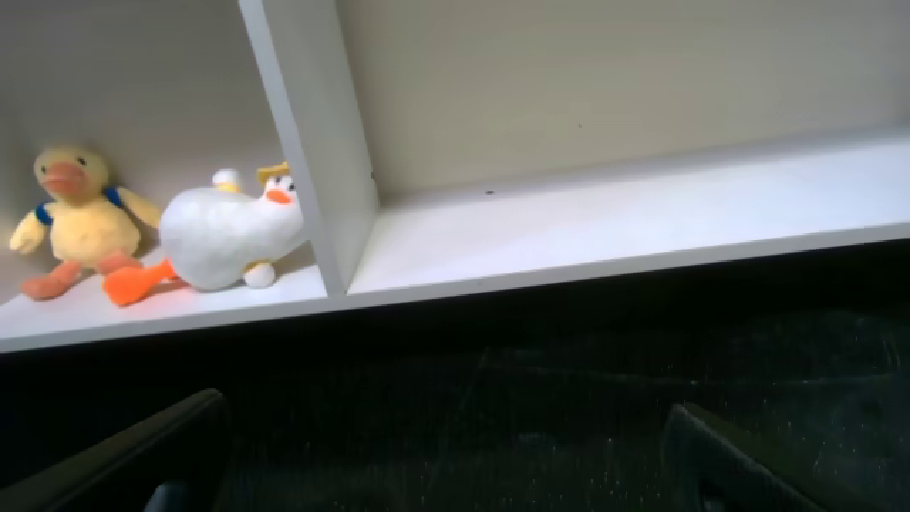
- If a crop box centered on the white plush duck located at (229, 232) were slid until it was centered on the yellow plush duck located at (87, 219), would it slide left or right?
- left
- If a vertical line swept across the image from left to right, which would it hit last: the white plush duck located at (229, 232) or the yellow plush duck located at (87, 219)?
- the white plush duck
